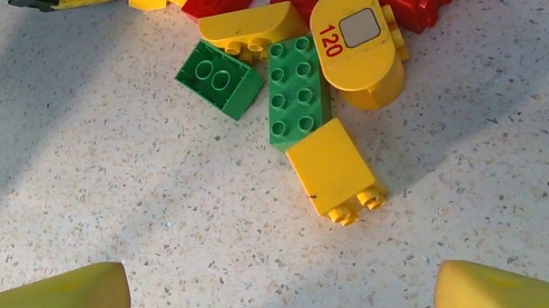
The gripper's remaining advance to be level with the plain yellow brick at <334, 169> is 10.9 cm.
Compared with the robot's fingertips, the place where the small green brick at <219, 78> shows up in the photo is higher.
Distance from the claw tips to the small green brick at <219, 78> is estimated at 19.2 cm.
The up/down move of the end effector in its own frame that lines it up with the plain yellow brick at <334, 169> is 3.9 cm down.
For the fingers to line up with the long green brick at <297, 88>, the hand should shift 1.1 cm right.
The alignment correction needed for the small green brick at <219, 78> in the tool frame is 3.6 cm left and 2.2 cm down.
